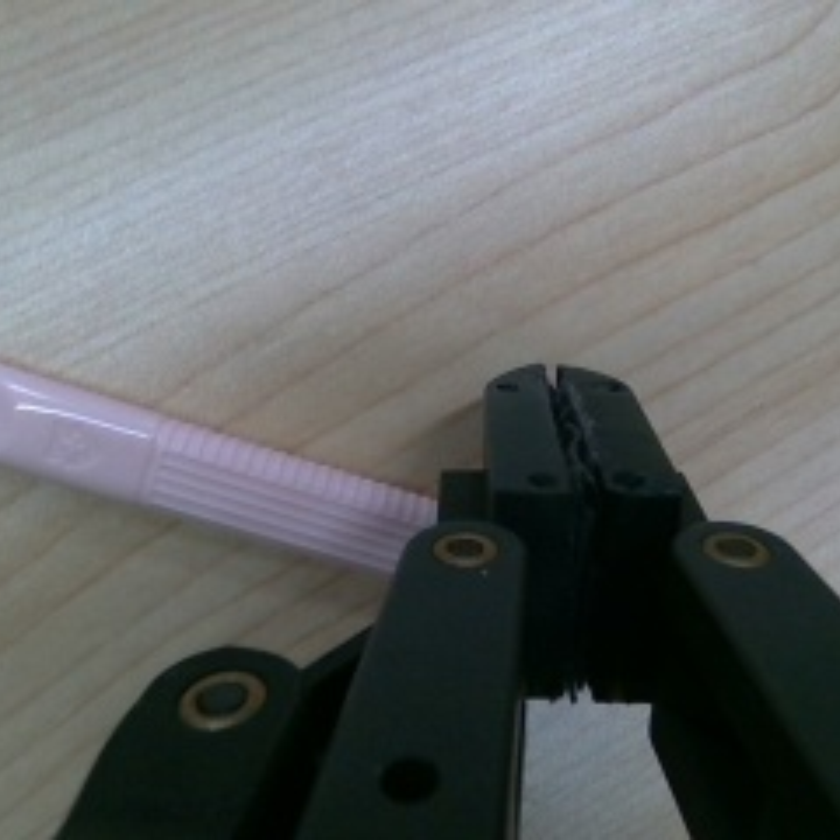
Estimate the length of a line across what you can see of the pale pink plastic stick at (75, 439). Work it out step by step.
True span ≈ 1.2 cm
Edge pixels: (62, 482), (89, 395)
Span in pixels = √((89 − 62)² + (482 − 395)²) = 91 px
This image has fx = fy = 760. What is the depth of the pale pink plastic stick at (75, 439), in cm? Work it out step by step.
Depth = focal length × true span ÷ span in pixels = 760 × 1.2 ÷ 91 = 10.0 cm
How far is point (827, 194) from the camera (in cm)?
11.9
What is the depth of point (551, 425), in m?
0.087
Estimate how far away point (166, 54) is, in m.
0.099
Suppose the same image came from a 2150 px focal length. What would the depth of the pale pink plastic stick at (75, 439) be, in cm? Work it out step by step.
Depth = focal length × true span ÷ span in pixels = 2150 × 1.2 ÷ 91 = 28.4 cm
